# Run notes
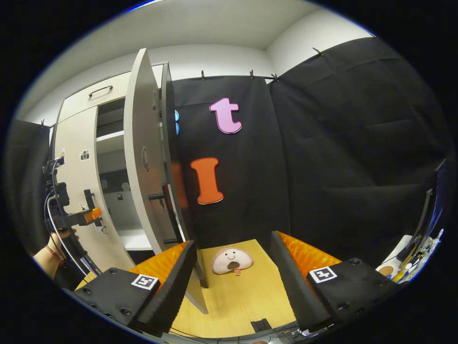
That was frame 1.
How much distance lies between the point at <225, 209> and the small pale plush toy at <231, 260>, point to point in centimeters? around 39.6 cm
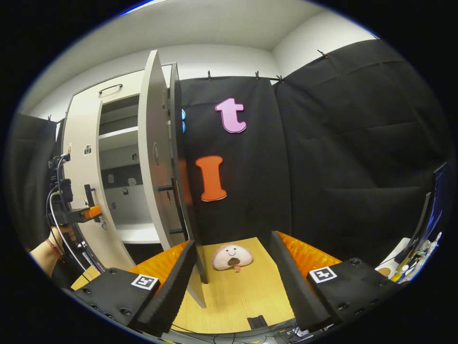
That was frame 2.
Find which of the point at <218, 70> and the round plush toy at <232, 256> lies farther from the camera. the point at <218, 70>
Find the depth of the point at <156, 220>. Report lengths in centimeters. around 22.1 cm
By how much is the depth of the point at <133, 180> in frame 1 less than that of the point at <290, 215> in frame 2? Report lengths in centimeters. 88.3 cm
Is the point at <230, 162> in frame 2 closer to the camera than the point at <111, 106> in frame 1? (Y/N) N
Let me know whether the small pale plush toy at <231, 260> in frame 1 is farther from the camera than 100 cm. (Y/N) N
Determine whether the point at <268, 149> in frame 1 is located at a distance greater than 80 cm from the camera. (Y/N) Y
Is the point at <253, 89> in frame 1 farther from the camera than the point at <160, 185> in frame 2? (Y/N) Y
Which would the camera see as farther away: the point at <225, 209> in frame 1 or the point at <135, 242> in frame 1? the point at <225, 209> in frame 1
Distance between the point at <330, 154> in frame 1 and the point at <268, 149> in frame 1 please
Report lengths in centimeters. around 41.1 cm
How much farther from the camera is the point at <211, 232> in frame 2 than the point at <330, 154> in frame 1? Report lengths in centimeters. 25.3 cm
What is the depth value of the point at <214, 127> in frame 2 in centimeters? around 94.2 cm
